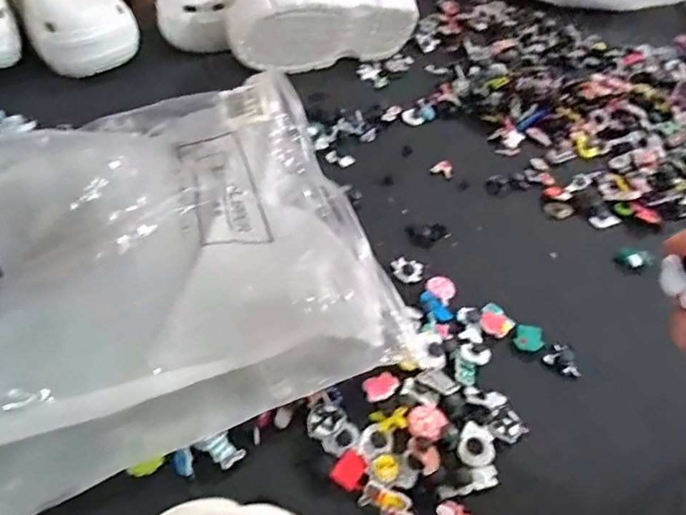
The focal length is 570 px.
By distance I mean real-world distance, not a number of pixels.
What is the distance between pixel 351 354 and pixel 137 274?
0.160 metres

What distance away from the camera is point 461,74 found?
70.7 centimetres

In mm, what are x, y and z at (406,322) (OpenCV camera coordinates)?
(47, 48, 415)

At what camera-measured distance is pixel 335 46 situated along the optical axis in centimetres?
71.2

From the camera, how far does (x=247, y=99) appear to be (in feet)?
1.565

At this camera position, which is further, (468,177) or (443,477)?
(468,177)

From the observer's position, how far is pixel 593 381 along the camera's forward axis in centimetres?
41.5

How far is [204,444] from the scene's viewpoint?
35.5 centimetres

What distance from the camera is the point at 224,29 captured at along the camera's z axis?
680 millimetres

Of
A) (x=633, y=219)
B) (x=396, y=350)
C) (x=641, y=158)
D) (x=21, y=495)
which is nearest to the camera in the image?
(x=21, y=495)

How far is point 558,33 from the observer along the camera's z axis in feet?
2.649

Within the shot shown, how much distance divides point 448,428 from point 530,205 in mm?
277

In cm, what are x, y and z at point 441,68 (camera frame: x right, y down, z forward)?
(12.9, -24.7, 73.5)

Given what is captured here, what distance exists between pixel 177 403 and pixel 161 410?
10 mm

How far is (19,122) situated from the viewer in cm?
58.4

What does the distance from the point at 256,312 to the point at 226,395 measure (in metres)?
0.059

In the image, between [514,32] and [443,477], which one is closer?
[443,477]

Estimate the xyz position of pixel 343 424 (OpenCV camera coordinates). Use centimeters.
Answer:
(0.0, 11.0, 37.3)

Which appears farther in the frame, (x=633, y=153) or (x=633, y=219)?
(x=633, y=153)

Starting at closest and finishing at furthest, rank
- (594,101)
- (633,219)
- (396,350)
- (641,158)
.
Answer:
(396,350) < (633,219) < (641,158) < (594,101)

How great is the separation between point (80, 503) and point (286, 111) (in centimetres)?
32.2

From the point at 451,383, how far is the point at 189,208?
234 mm

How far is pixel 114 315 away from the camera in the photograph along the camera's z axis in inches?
14.80
